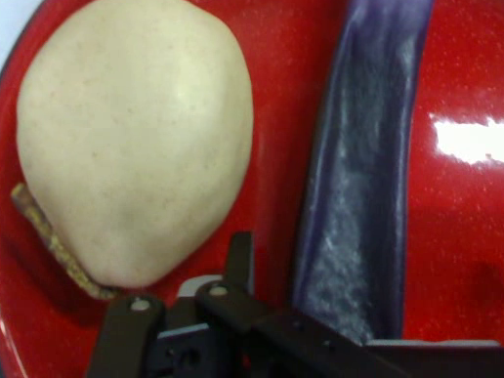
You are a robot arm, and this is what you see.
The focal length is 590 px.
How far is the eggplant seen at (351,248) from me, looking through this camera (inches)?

6.9

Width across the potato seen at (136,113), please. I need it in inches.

3.1

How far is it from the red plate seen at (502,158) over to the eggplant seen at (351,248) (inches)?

3.2

